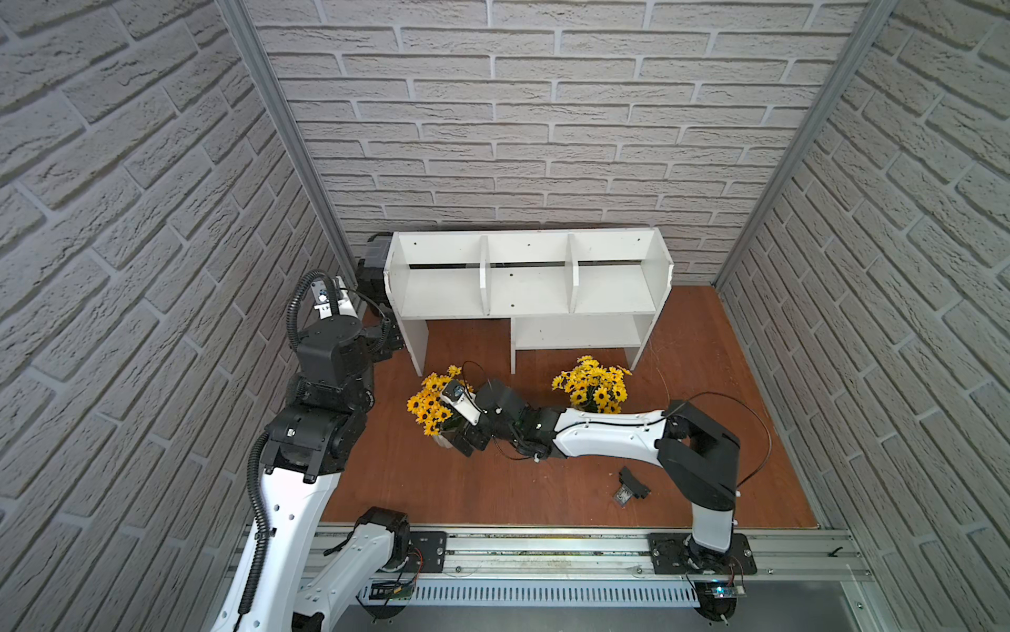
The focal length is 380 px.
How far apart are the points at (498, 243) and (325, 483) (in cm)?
58.0
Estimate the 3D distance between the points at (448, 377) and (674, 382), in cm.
59.0
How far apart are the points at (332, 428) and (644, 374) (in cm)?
82.2
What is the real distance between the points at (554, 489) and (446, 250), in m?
0.580
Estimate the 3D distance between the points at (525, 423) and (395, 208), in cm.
75.1
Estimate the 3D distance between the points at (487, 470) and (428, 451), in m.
0.145
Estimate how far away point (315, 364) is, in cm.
41.5
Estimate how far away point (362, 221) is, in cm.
112.0
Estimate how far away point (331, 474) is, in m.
0.419
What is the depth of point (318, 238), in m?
1.053
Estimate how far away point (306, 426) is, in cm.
40.9
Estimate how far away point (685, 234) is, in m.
1.132
